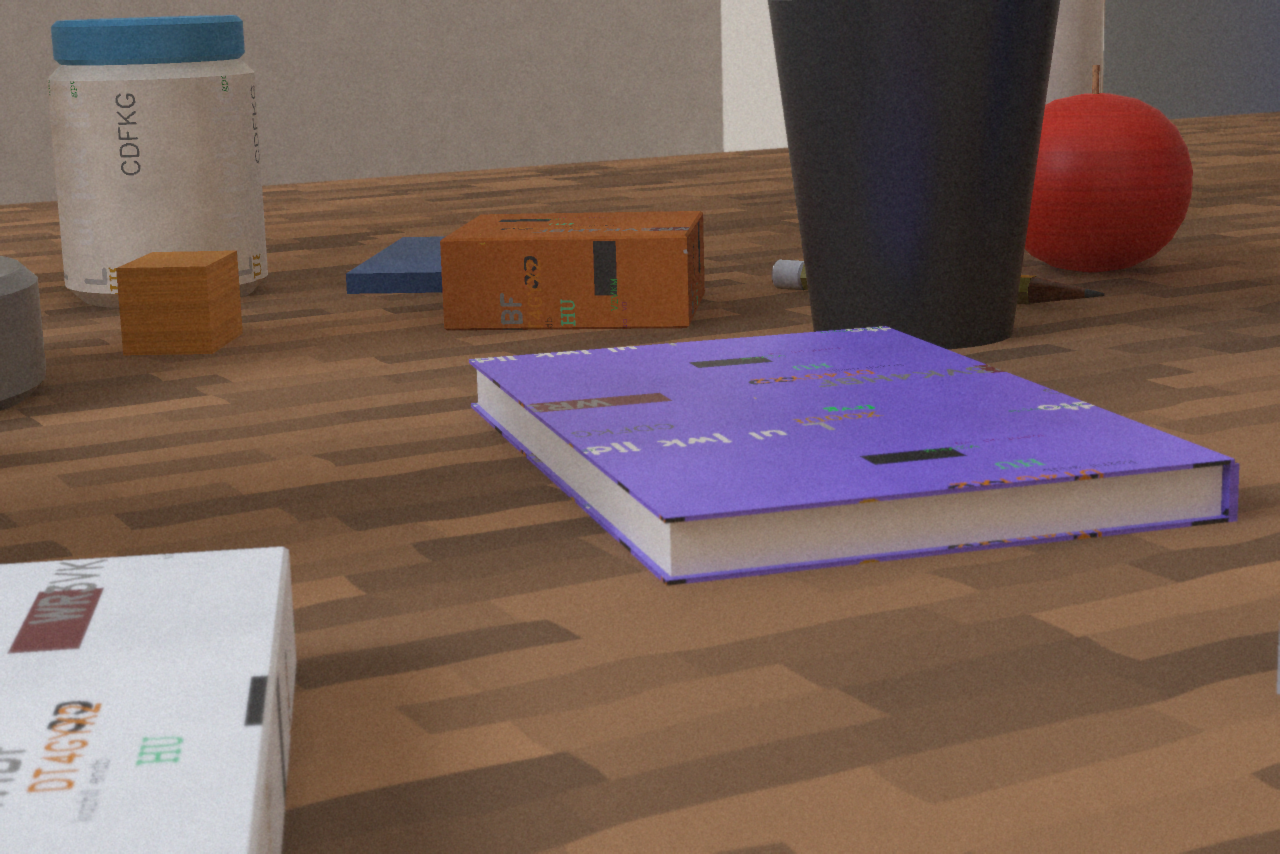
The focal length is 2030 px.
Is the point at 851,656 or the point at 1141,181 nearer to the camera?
the point at 851,656

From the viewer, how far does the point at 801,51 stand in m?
0.579

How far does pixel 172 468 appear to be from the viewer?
0.470 meters

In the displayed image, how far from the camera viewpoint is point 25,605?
0.976ft

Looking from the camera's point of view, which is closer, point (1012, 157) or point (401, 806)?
point (401, 806)

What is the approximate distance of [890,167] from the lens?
1.880 feet

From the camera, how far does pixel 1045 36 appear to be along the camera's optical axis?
0.578 meters

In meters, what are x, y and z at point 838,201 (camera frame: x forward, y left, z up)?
(0.585, -0.057, 0.065)

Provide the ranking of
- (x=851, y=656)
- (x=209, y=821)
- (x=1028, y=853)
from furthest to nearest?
(x=851, y=656) → (x=1028, y=853) → (x=209, y=821)

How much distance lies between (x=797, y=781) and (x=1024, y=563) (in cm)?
11.3

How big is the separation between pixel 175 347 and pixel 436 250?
0.608 ft

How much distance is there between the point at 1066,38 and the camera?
858 millimetres

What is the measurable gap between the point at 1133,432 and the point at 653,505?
0.112 meters

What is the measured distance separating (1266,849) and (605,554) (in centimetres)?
16.4

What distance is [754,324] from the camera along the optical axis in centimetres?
64.2

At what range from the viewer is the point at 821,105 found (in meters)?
0.579

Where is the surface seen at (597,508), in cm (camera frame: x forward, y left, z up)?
(41.7, 0.9, -1.7)
